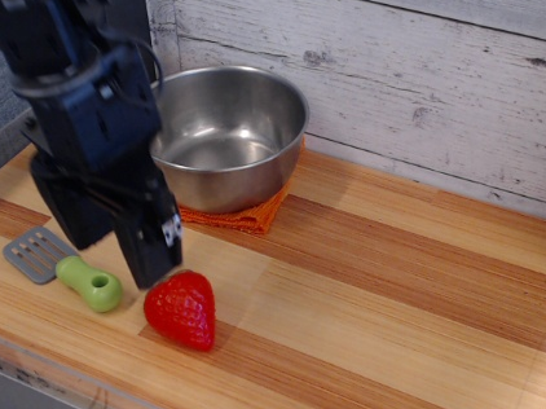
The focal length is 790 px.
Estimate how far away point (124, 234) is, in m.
0.354
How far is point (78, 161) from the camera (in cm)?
34.6
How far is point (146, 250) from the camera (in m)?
0.357
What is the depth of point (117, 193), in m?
0.366
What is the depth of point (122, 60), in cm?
33.9
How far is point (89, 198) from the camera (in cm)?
38.1
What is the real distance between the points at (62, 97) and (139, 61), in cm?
4.1
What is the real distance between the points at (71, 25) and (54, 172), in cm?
9.0
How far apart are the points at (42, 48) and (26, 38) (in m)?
0.007
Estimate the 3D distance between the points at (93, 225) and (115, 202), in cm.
5.8
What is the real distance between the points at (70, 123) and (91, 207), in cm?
8.3
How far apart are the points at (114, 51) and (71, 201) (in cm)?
9.2
